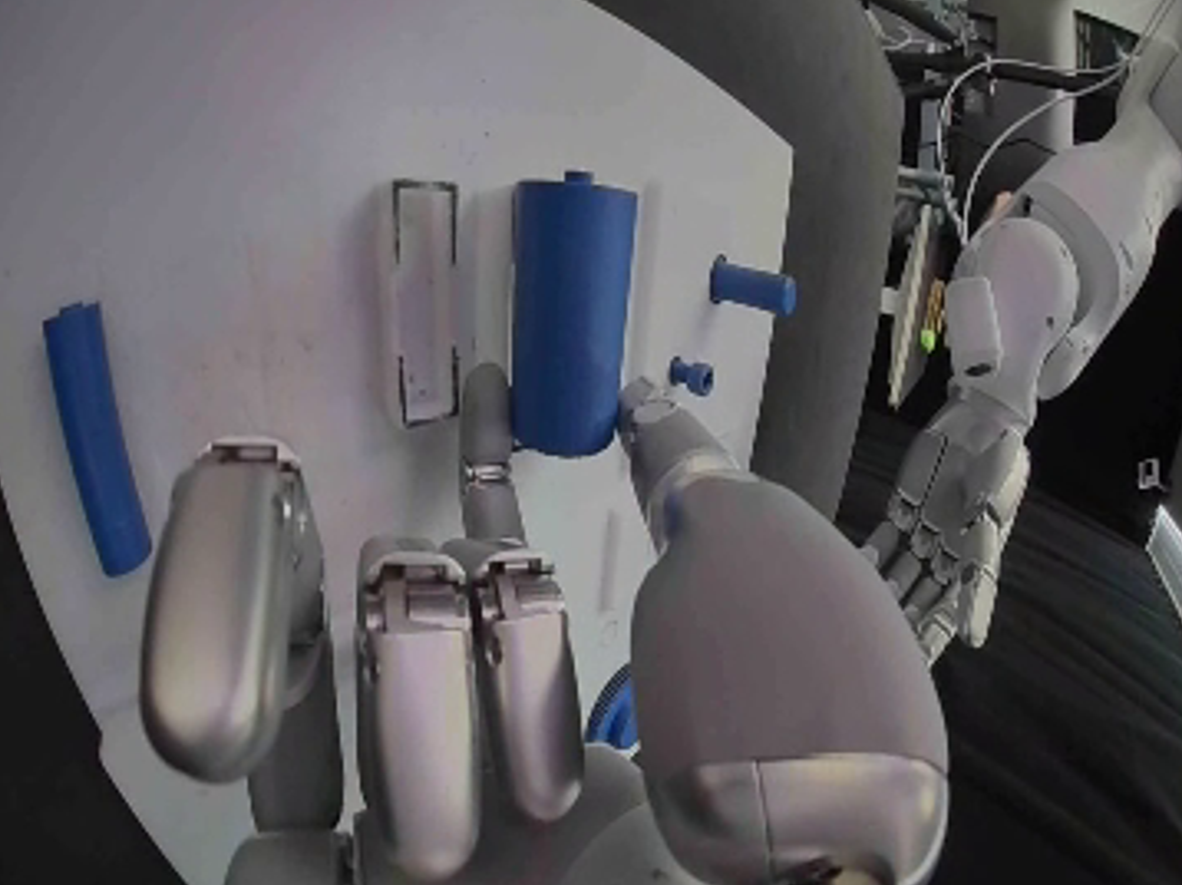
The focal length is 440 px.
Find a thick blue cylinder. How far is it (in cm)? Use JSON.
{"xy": [572, 239], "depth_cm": 10.6}
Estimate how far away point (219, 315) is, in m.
0.087
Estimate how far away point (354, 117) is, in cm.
9.5
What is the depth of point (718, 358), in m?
0.248
